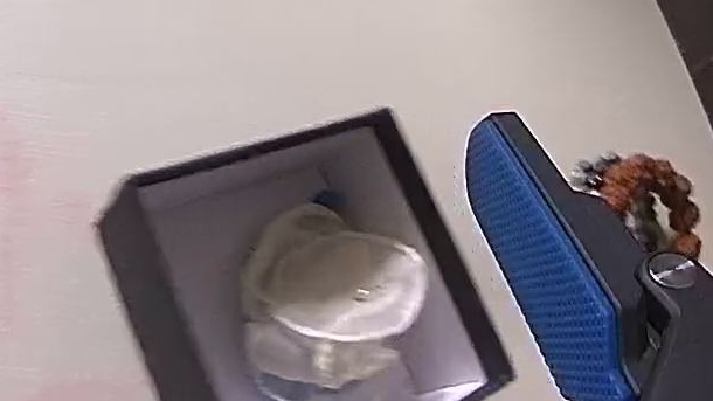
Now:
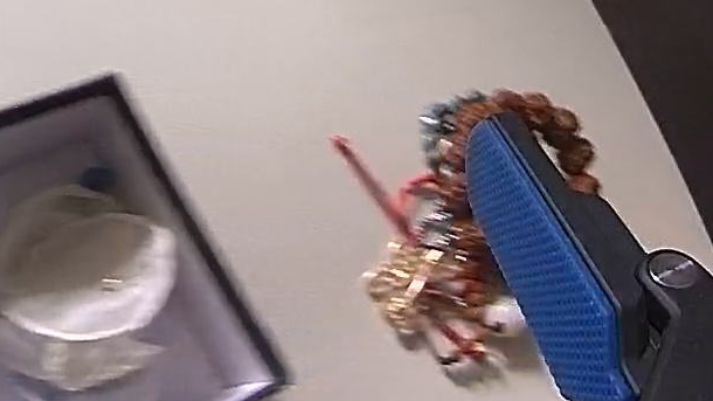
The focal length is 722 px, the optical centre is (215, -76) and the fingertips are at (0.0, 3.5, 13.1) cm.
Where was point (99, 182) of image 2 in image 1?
[332, 204]
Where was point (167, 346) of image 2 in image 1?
[400, 352]
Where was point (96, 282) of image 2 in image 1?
[349, 292]
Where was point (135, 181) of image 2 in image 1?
[380, 205]
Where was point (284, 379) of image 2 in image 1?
[502, 381]
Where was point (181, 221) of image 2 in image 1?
[427, 241]
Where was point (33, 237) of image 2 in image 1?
[279, 251]
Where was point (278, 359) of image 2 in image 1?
[505, 362]
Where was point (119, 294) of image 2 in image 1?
[371, 302]
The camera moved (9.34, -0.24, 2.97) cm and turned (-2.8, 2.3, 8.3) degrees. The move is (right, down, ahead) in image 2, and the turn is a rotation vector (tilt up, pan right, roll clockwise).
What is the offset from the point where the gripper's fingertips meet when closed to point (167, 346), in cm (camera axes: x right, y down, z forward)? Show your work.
Match in image 1: (400, 352)
Lens distortion: too large to triangulate
Depth ≈ 21.5 cm
Right of the camera ≈ -1.6 cm
Down from the camera ≈ 14.4 cm
Offset = (right, down, depth) − fingertips = (-1.6, 14.4, 21.5) − (0.0, 3.5, 13.1) = (-1.6, 10.9, 8.4) cm
If I closed now, would that point be between the fingertips? no
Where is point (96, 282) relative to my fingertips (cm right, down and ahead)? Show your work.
Match in image 1: (349, 292)
Lens distortion: too large to triangulate
Depth ≈ 20.7 cm
Right of the camera ≈ -3.8 cm
Down from the camera ≈ 11.4 cm
Offset = (right, down, depth) − fingertips = (-3.8, 11.4, 20.7) − (0.0, 3.5, 13.1) = (-3.8, 7.9, 7.6) cm
If I closed now, would that point be between the fingertips? no
